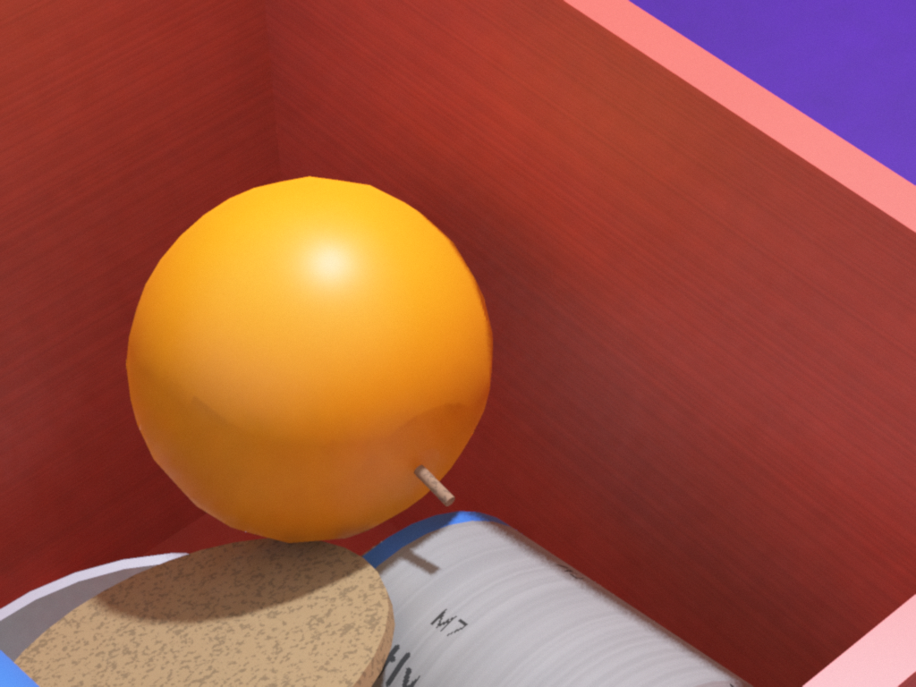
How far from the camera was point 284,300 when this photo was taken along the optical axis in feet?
1.472

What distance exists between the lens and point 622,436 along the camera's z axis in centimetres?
51.0

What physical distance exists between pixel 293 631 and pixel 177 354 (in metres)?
0.060

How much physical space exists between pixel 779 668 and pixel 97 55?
0.672ft

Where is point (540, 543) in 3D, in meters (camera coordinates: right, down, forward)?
(0.021, 0.050, 0.567)

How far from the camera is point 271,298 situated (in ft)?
1.473

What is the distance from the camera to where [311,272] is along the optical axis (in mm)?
451

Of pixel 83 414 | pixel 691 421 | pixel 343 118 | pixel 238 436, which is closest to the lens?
pixel 238 436

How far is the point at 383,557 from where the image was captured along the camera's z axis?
47.8 centimetres

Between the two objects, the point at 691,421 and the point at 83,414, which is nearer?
the point at 691,421

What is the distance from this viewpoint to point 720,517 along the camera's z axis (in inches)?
19.45

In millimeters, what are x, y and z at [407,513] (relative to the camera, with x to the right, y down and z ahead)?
(-14, 46, 620)

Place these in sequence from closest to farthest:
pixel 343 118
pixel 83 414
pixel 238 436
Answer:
pixel 238 436 < pixel 343 118 < pixel 83 414

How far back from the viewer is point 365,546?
2.056ft

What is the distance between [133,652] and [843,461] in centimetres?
15.0

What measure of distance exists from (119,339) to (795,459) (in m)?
0.189

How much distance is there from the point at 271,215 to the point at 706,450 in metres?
0.106

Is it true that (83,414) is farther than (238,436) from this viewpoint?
Yes

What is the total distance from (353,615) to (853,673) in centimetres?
14.7

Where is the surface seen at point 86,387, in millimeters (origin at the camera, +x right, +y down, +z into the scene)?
(-93, 11, 570)

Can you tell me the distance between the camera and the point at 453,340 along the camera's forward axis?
462mm

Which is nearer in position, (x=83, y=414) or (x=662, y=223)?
(x=662, y=223)

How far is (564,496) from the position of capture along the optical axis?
54.5 cm
